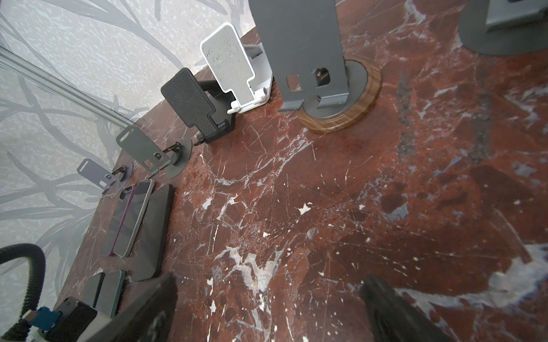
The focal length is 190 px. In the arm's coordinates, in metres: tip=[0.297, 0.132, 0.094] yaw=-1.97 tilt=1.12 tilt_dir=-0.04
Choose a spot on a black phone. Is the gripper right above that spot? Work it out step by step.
Black phone: pixel (113, 282)
Spot straight below the gripper: (328, 286)
Error right in the picture ≈ -0.386 m
Error up in the picture ≈ 0.014 m
Picture right, in the arm's axes = (cos(yaw), sin(yaw)) = (cos(-1.97), sin(-1.97)) = (-0.389, -0.921)
Picture up, in the arm's axes = (-sin(yaw), cos(yaw)) = (0.921, -0.389)
Move = error right · picture right + error up · picture up = -0.386 · (-0.389, -0.921) + 0.014 · (0.921, -0.389) = (0.163, 0.350) m
Goal = tip + move = (0.297, 0.132) + (0.163, 0.350) = (0.460, 0.482) m
Distance to move = √(0.163² + 0.350²) = 0.386 m
Lined up (within 0.02 m)? 0.386 ≥ 0.02, so no
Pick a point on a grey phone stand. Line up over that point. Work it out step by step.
Grey phone stand: pixel (158, 163)
Spot straight below the gripper: (328, 286)
Error right in the picture ≈ -0.266 m
Error up in the picture ≈ 0.187 m
Picture right, in the arm's axes = (cos(yaw), sin(yaw)) = (cos(-1.97), sin(-1.97)) = (-0.389, -0.921)
Picture up, in the arm's axes = (-sin(yaw), cos(yaw)) = (0.921, -0.389)
Move = error right · picture right + error up · picture up = -0.266 · (-0.389, -0.921) + 0.187 · (0.921, -0.389) = (0.276, 0.172) m
Goal = tip + move = (0.297, 0.132) + (0.276, 0.172) = (0.573, 0.304) m
Distance to move = √(0.276² + 0.172²) = 0.325 m
Lined up before moving (within 0.02 m)? 0.325 ≥ 0.02, so no
